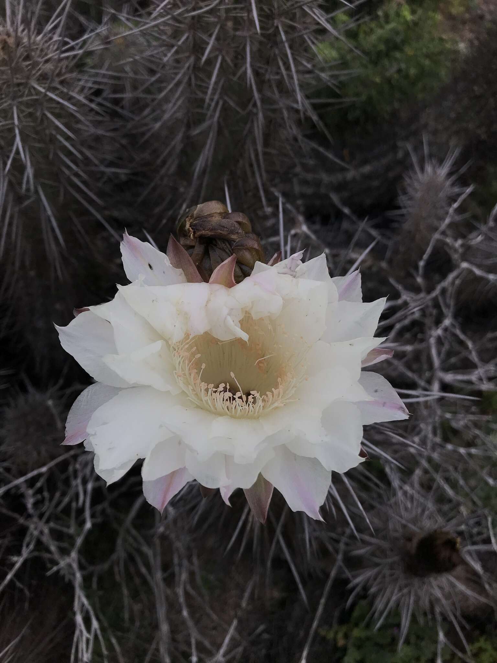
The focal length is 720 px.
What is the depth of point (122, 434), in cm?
20.9
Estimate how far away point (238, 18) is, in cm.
30.7
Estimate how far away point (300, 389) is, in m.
0.231
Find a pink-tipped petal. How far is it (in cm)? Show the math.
Pixel: (298, 480)
Edges: (273, 449), (322, 519)
Size in pixels = √((322 − 273)² + (519 − 449)²) = 85 px
Real size ≈ 2.5 cm
Distance = focal length × real size ÷ size in pixels = 720 × 2.5 ÷ 85 = 21.2 cm
